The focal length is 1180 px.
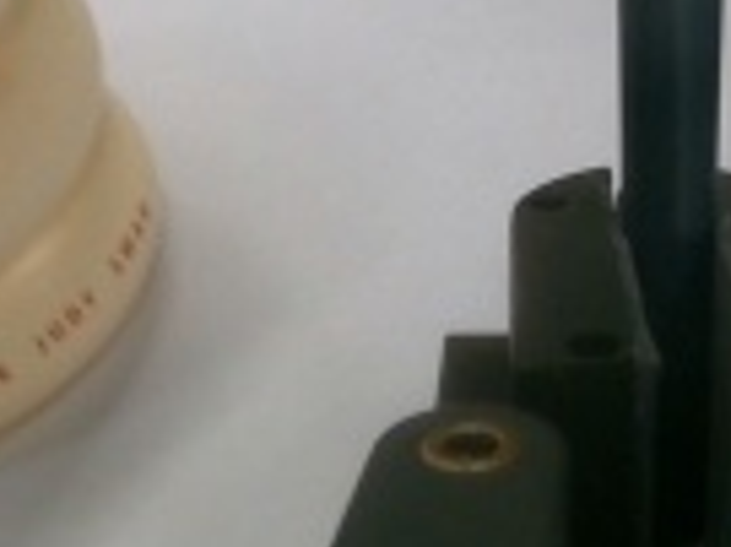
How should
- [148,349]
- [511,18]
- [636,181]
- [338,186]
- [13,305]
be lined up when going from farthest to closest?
[511,18], [338,186], [148,349], [13,305], [636,181]

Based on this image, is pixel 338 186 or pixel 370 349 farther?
pixel 338 186

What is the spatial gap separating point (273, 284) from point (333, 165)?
0.035 metres

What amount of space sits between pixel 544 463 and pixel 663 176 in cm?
3.2

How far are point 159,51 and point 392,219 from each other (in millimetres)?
85

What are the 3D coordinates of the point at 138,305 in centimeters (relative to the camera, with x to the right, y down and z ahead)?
(-4.4, 0.7, 24.8)

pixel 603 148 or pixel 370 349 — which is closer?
pixel 370 349

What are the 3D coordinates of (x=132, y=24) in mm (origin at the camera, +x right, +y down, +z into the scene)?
(-55, -60, 311)

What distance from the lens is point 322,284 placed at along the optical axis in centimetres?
24.3

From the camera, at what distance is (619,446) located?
0.274ft

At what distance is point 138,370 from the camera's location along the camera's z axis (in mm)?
237

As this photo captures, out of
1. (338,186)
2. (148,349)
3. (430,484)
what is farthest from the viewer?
(338,186)

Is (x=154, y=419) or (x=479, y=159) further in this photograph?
(x=479, y=159)

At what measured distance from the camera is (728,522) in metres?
0.088

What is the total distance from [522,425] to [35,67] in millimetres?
144

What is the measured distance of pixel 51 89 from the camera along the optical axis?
20.7cm

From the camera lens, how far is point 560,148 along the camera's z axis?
0.258 metres

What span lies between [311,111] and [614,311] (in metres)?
0.196

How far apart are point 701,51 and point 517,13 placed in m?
0.205

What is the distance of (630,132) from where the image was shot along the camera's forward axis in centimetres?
9.7

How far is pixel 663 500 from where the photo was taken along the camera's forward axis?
0.328 ft

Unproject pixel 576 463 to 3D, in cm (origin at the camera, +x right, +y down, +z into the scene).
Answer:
(1.6, 1.4, 8.4)

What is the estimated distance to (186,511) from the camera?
21.3cm
